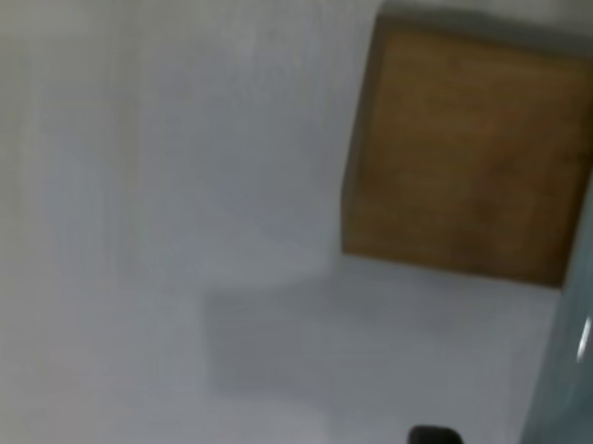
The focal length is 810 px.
In camera coordinates, pixel 122,111 has a depth of 14.4 cm.
Measured from the camera, pixel 77,423 is 16.2 cm away.
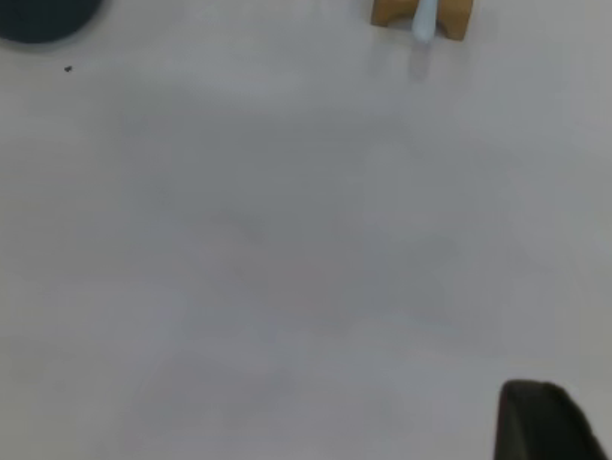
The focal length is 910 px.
In camera coordinates, pixel 578,334 has a depth of 49.4 cm.
Measured from the camera, pixel 114,75 is 56.0 cm away.
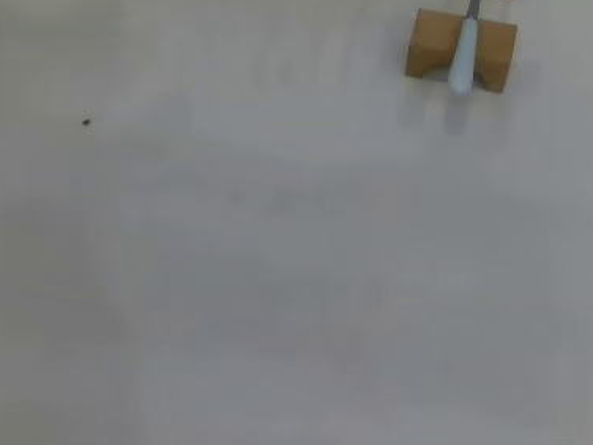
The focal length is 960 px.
In camera coordinates, pixel 190,204 has a depth of 54.3 cm.
Measured from the camera, pixel 385,171 is 55.5 cm away.
